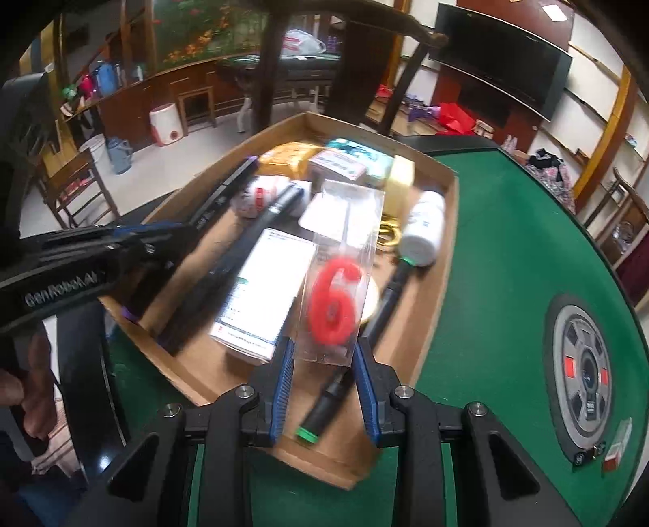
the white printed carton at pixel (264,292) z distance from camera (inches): 5.1
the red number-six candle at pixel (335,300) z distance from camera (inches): 4.4
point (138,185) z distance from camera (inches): 56.6
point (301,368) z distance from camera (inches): 5.7
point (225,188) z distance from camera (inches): 6.3
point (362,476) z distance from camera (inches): 3.5
